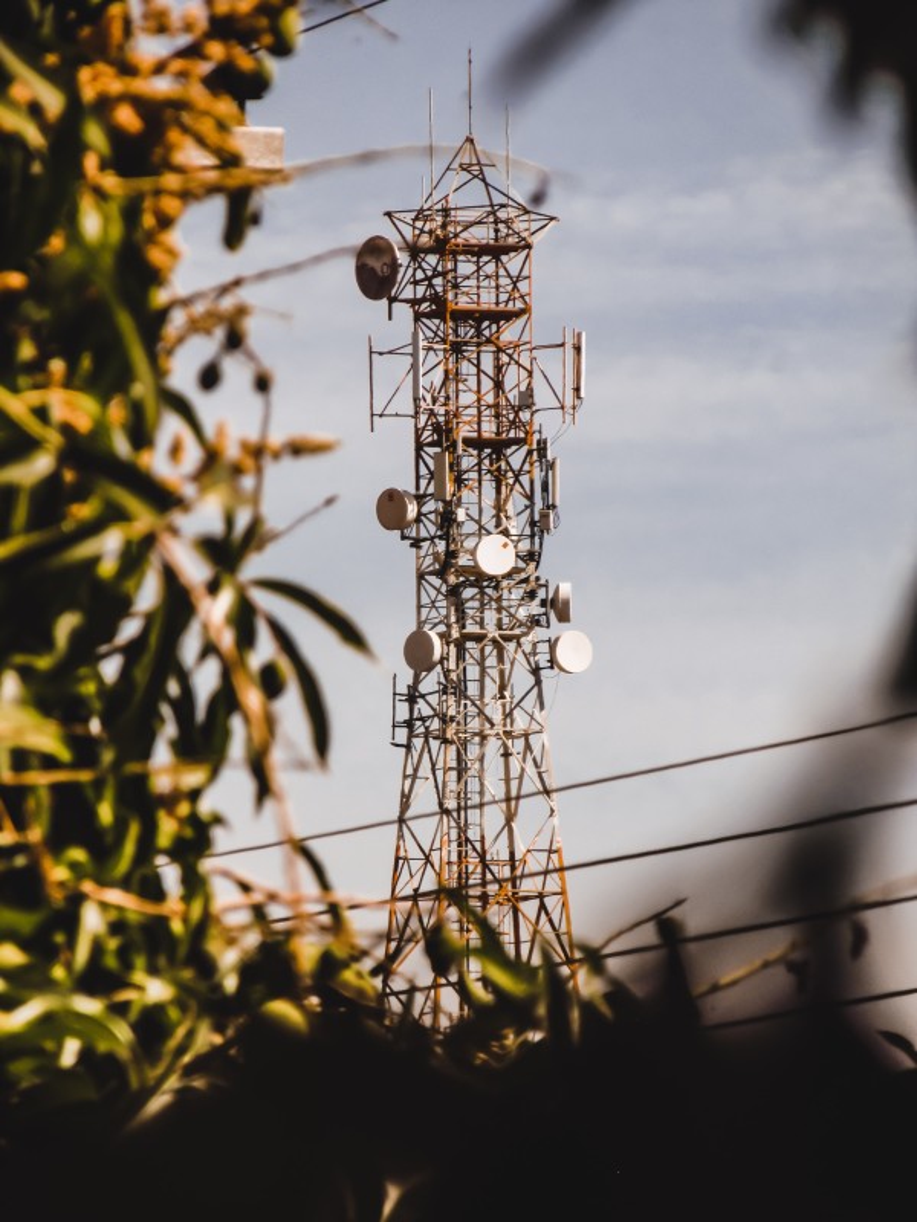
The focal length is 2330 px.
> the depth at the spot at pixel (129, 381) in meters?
About 4.13 metres.
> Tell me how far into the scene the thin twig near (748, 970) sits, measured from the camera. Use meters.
About 3.01 metres.
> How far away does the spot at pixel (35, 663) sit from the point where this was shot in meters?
About 3.99 metres.
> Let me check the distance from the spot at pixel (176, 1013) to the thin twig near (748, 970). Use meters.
About 1.48 metres.
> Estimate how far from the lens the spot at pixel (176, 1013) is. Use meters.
About 4.18 metres.
